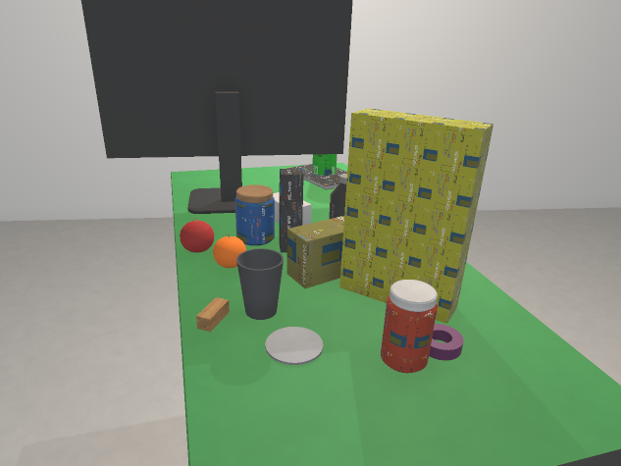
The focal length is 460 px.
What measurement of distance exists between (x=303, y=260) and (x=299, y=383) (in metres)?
0.254

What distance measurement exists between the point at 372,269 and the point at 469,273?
23.8 centimetres

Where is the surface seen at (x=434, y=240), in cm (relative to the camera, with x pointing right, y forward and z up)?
(19.0, 71.7, -1.2)

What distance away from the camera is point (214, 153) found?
3.846ft

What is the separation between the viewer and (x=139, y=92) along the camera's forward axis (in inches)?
42.69

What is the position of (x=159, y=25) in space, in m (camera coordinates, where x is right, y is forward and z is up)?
(-0.334, 1.036, 0.458)

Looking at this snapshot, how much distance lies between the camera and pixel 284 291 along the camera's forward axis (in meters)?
0.828

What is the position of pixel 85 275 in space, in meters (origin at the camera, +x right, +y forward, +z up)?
(-1.298, 2.666, -0.244)

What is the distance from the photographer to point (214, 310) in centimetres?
72.5

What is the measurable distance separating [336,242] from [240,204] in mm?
237

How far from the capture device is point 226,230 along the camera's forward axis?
1.065 m

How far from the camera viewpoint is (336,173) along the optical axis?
1.456m

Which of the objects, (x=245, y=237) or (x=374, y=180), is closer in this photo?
(x=374, y=180)

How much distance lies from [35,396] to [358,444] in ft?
5.734

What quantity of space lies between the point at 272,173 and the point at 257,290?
0.808 meters

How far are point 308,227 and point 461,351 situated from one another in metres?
0.340

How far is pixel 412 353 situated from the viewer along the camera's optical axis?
0.622 metres

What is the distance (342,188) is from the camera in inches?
38.80

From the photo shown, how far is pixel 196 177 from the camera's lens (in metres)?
1.416
